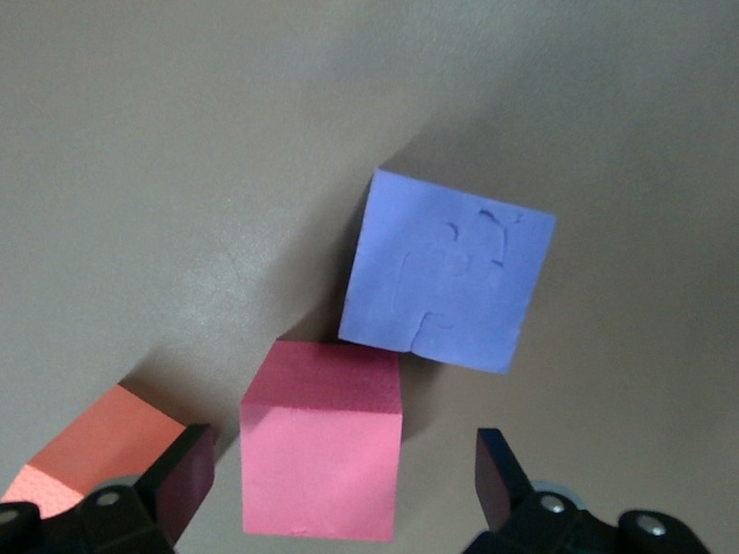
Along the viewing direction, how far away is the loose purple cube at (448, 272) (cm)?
roughly 15.1 centimeters
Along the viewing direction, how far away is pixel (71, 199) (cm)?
roughly 20.3 centimeters
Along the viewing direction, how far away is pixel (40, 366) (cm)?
roughly 22.3 centimeters
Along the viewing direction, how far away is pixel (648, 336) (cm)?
roughly 22.0 centimeters
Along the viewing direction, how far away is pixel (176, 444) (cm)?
roughly 13.2 centimeters
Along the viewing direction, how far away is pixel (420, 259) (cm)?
roughly 15.0 centimeters
